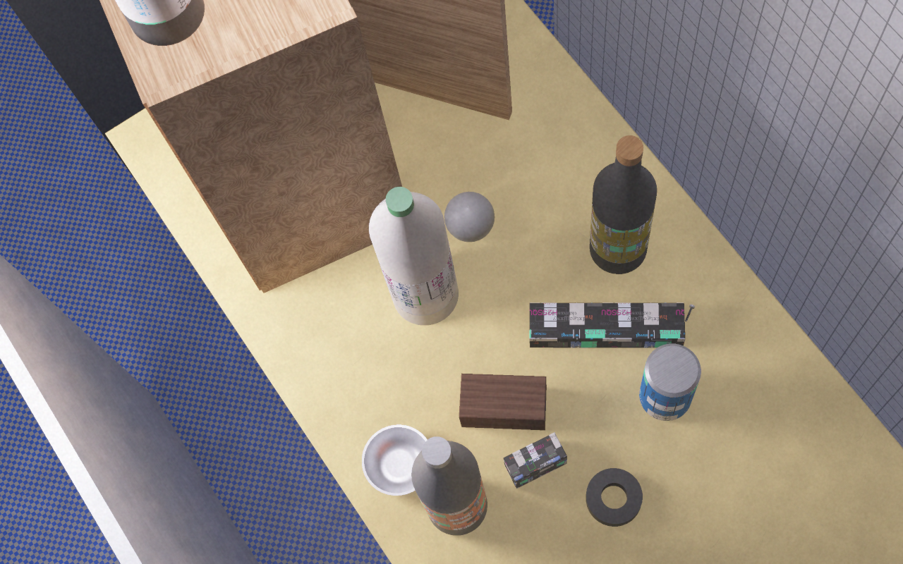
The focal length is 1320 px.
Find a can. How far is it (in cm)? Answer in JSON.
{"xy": [669, 381], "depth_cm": 155.4}
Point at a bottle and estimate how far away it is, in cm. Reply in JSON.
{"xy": [415, 256], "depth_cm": 150.8}
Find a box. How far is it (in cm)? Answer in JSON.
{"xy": [535, 460], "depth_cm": 161.1}
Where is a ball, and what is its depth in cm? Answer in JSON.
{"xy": [469, 216], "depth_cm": 170.9}
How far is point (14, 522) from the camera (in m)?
2.654
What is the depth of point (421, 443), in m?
1.660
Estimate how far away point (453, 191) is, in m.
1.793
